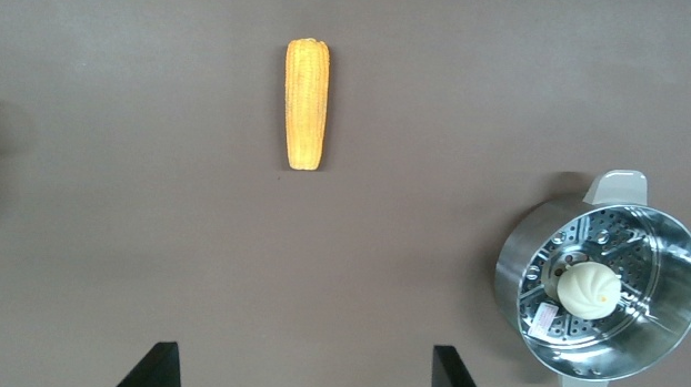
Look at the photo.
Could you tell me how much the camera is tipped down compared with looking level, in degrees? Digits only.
77
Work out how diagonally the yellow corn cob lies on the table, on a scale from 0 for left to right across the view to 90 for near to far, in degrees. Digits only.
88
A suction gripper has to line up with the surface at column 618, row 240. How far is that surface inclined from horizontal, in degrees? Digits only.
1
